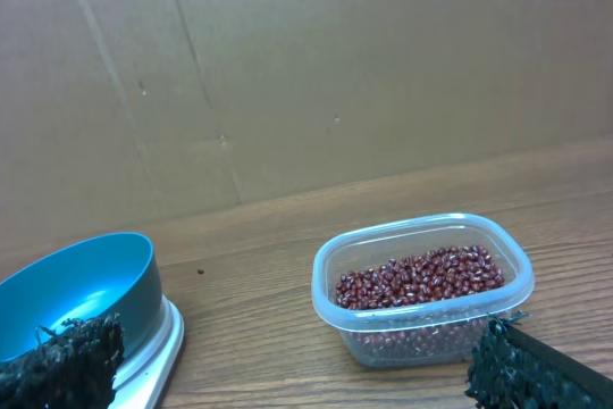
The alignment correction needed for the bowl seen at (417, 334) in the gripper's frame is 0.08 meters to the right and 0.12 meters down.
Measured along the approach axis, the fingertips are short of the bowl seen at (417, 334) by 0.12 meters.
